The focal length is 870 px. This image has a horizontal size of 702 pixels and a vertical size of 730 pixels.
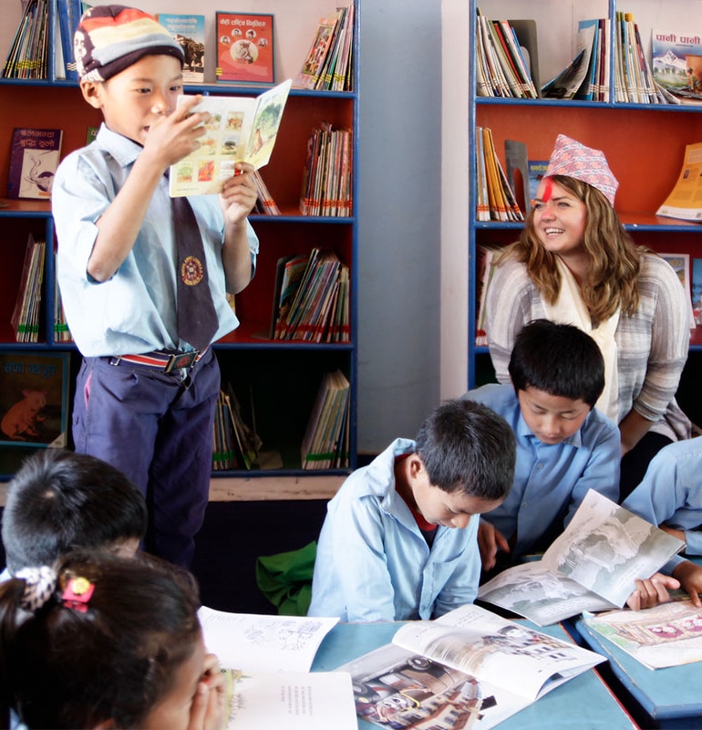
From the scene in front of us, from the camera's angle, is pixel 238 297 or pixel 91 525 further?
pixel 238 297

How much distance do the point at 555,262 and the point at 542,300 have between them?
0.42 feet

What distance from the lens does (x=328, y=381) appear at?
3.35m

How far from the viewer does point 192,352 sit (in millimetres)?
1747

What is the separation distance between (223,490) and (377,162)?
56.9 inches

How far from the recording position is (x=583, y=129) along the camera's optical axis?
11.6 feet

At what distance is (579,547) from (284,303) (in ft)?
5.89

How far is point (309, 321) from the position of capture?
10.8 feet

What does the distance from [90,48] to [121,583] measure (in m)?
1.10

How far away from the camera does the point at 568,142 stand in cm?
262

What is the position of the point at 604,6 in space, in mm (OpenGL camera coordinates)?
(951, 1340, -3260)

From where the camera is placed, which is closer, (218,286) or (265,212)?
(218,286)

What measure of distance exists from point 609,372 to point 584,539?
2.80 feet

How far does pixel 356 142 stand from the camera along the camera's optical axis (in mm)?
3160

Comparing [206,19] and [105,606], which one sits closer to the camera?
[105,606]

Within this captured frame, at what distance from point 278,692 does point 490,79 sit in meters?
2.55

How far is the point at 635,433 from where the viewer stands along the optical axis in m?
2.59

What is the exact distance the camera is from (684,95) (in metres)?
3.35

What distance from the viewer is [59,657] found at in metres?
0.80

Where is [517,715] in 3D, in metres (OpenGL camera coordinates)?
(0.22, -0.46, -1.15)

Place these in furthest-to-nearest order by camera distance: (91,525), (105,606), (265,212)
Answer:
1. (265,212)
2. (91,525)
3. (105,606)

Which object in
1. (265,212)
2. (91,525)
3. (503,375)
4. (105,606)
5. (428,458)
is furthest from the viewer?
(265,212)

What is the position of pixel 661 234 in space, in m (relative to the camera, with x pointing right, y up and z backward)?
(1.29, 0.55, -3.63)
